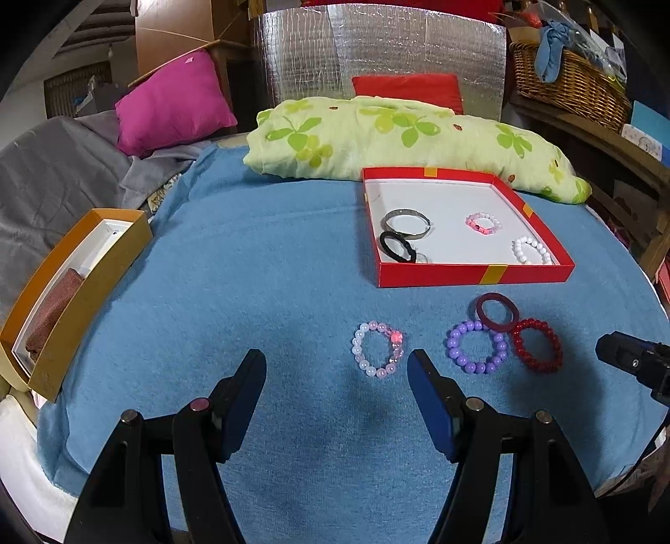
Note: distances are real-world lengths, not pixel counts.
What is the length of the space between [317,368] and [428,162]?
40.3 centimetres

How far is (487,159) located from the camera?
0.379m

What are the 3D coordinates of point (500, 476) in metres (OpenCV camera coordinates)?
(0.126, 0.143, 0.124)

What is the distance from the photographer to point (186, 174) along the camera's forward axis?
49.4 centimetres

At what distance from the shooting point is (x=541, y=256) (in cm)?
26.9

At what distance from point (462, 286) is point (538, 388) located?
0.437 ft

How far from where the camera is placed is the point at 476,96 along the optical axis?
70.3 cm

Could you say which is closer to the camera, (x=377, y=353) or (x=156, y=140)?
(x=377, y=353)

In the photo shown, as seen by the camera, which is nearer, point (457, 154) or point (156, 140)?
point (457, 154)

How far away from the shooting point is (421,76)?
0.691m

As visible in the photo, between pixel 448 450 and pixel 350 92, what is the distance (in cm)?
111.0

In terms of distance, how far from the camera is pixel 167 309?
26.0cm

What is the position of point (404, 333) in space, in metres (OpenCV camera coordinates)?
(0.061, 0.041, 0.218)

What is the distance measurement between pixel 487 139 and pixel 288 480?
22.78 inches

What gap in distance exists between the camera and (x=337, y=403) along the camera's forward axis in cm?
18.1

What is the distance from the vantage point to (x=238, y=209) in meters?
0.412

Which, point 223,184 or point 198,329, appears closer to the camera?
point 198,329

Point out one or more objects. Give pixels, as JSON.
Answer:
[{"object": "black hair tie", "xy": [396, 247]}, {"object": "pink bead bracelet", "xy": [484, 223]}, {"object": "wicker basket", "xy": [570, 84]}, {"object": "purple bead bracelet", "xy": [478, 352]}, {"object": "dark red bead bracelet", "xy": [537, 344]}, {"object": "white bead bracelet", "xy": [531, 250]}]
